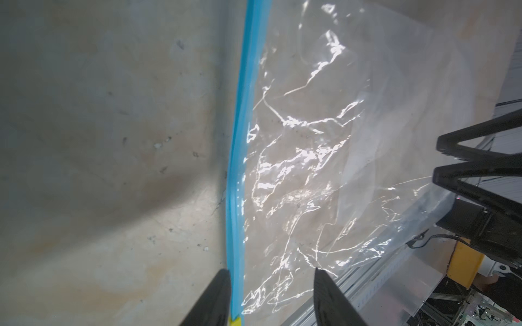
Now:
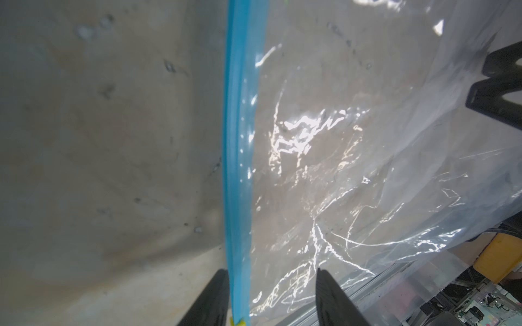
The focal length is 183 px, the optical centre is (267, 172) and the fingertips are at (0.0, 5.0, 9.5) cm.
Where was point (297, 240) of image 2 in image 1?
[276, 252]
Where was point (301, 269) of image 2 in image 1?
[282, 276]
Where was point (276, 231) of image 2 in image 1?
[261, 246]
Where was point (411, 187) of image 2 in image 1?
[357, 208]
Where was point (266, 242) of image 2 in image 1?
[254, 254]
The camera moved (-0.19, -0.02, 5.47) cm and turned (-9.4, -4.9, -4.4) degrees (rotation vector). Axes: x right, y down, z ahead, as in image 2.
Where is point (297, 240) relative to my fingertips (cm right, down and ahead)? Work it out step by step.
Match in image 1: (276, 252)
Lens distortion: small, but non-square pixels can throw off triangulation
Depth ≈ 13.3 cm
Right of the camera ≈ 2.2 cm
Down from the camera ≈ 4.6 cm
Offset = (right, down, depth) − fingertips = (2.2, 4.6, 13.3) − (0.0, 5.0, 9.5) = (2.2, -0.4, 3.8) cm
Between the fingers? no
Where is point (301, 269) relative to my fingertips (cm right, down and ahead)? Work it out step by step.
Match in image 1: (282, 276)
Lens distortion: small, but non-square pixels can throw off triangulation
Depth ≈ 15.3 cm
Right of the camera ≈ 2.9 cm
Down from the camera ≈ 7.6 cm
Offset = (right, down, depth) − fingertips = (2.9, 7.6, 15.3) − (0.0, 5.0, 9.5) = (2.9, 2.6, 5.8) cm
Between the fingers? no
